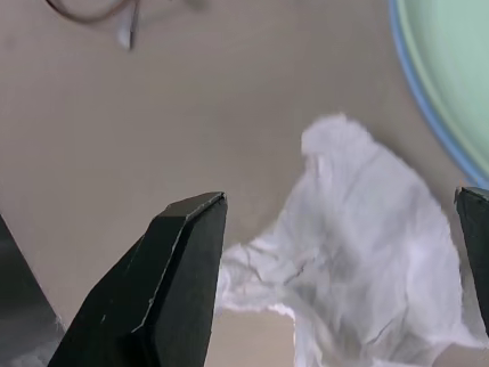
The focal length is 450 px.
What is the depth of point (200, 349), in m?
0.078
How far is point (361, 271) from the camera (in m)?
0.141
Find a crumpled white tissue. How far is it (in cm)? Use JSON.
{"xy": [353, 261], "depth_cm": 14.2}
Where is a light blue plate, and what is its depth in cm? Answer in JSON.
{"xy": [426, 107], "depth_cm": 15.5}
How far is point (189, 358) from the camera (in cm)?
7.3
